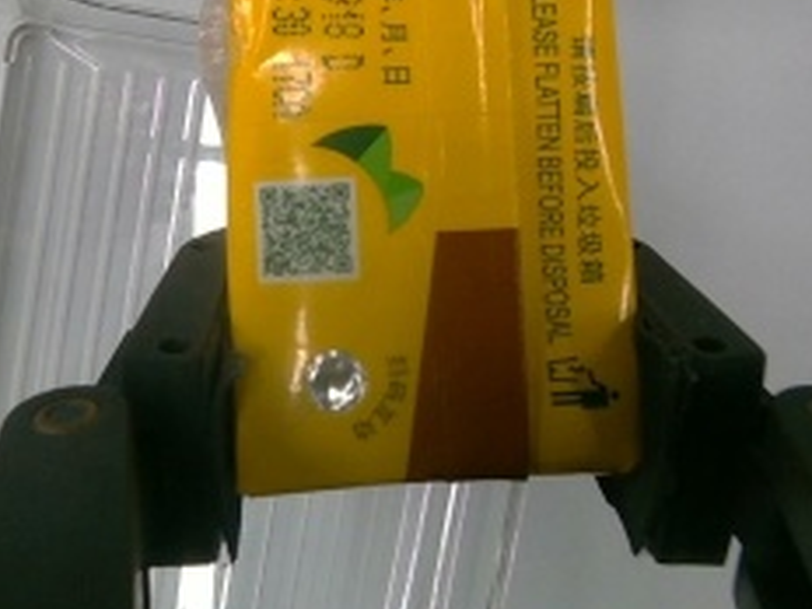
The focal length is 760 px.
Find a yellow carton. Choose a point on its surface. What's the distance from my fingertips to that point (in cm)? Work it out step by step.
Where the fingertips would meet: at (405, 282), depth ≈ 11.2 cm
Yellow carton: at (432, 260), depth ≈ 8.1 cm
Forward = object depth - fingertip depth = 8.1 - 11.2 = -3.1 cm
Right of the fingertips ≈ 0.0 cm
Down from the fingertips ≈ -0.4 cm
Distance = sqrt(forward^2 + right^2 + down^2) = sqrt((-3.1)^2 + 0.0^2 + (-0.4)^2) = 3.1 cm
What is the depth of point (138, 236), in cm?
22.5
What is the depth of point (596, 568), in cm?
22.9
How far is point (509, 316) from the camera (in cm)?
8.1
